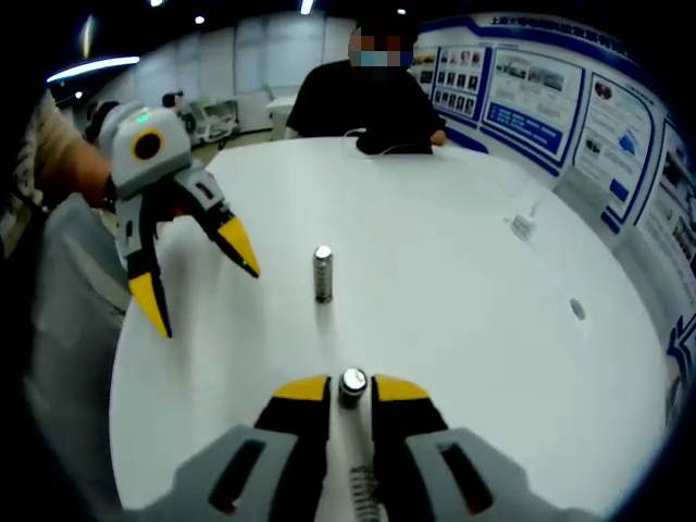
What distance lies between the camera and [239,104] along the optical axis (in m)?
2.98

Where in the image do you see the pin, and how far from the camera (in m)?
[324,273], 0.175 m

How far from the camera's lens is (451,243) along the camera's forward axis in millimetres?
283

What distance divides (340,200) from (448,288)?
0.20 meters

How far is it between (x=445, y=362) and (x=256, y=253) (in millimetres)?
222

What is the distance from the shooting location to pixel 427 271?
0.796 ft

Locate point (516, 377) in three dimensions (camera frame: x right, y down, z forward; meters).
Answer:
(0.153, 0.102, 0.155)

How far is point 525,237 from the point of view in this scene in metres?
0.30

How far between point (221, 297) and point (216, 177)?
32.9 centimetres

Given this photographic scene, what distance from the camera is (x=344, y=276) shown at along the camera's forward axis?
228 mm

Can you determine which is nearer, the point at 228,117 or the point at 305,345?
the point at 305,345

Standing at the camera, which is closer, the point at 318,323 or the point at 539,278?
the point at 318,323

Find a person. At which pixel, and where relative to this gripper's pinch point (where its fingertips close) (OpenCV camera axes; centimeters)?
(364,102), offset (3.7, -58.4, 45.8)

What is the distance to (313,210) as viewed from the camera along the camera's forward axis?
0.31 metres

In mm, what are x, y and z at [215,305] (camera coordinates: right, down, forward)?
(-130, 35, 190)

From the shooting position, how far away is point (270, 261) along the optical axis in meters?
0.23

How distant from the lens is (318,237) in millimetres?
269

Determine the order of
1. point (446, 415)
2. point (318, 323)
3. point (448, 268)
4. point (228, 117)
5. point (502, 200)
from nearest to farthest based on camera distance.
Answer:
point (446, 415)
point (318, 323)
point (448, 268)
point (502, 200)
point (228, 117)

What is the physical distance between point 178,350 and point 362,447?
0.17m
